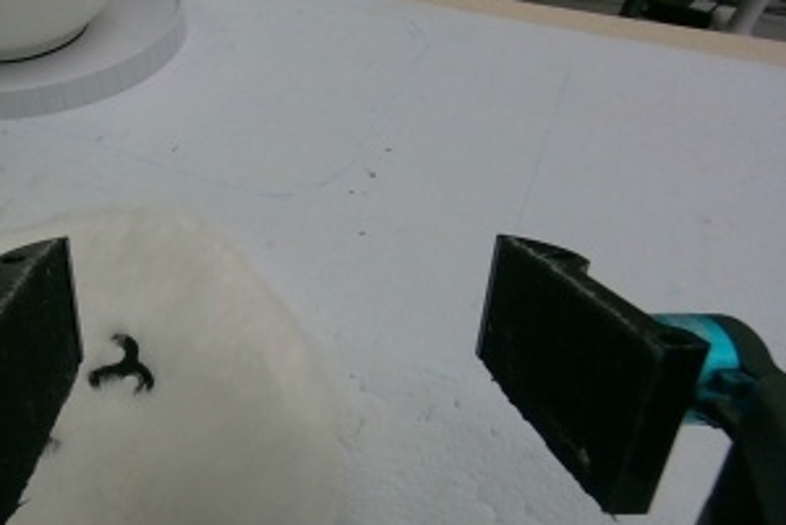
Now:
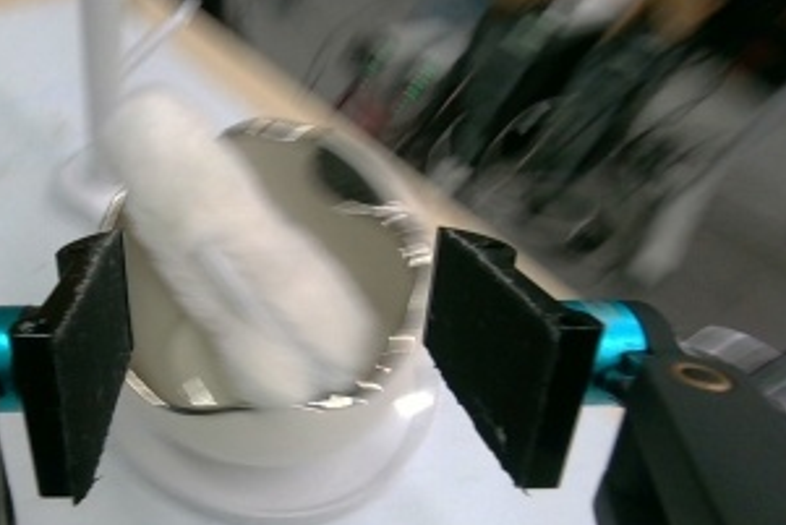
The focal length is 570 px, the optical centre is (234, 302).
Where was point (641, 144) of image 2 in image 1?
out of view
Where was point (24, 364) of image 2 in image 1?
on the gripper
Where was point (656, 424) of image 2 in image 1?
on the gripper
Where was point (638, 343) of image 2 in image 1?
on the gripper
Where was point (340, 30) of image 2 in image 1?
out of view
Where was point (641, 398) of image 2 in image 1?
on the gripper
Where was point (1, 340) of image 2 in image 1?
on the gripper
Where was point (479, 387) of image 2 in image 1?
on the gripper
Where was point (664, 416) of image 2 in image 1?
on the gripper
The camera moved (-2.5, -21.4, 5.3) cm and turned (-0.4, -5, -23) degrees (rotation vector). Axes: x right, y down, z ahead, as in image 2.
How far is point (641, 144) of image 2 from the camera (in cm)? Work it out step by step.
In image 1: out of view, so can't triangulate
Depth ≈ 163.2 cm
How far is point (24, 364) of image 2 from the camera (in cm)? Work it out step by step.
In image 1: it moves with the camera, so can't triangulate
Depth ≈ 7.7 cm
